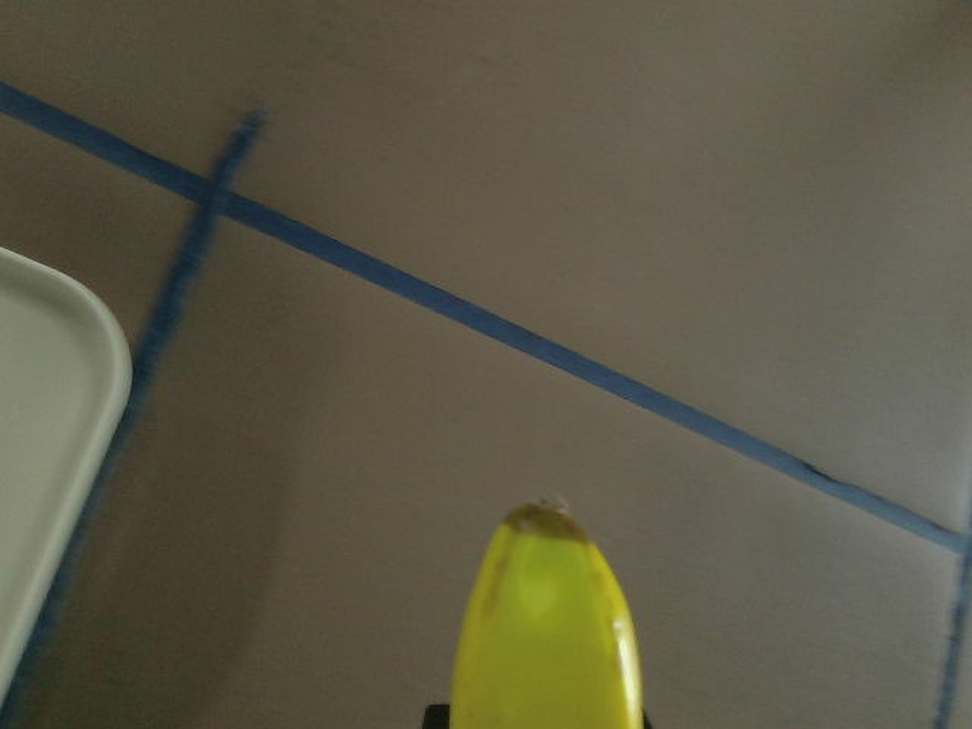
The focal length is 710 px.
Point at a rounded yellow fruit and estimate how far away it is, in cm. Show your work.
Pixel: (549, 649)
Endpoints: (465, 616), (629, 616)
Apparent span = 629 - 465 = 164 px
Physical span ~ 3.0 cm
Distance = focal length * physical span / apparent span = 710 * 3.0 / 164 = 13.0 cm
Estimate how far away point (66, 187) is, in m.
0.254
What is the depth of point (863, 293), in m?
0.371
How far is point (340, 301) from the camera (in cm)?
28.3
